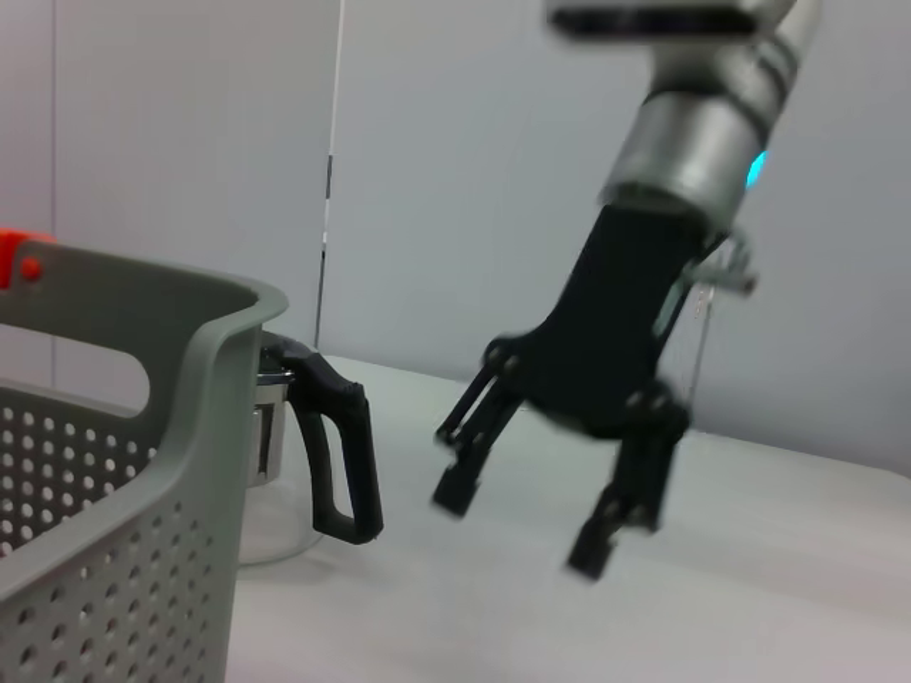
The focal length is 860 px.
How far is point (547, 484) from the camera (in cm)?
66.5
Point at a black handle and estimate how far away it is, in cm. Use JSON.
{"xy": [320, 394], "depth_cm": 47.5}
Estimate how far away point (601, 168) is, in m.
0.813
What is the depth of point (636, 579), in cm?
54.2
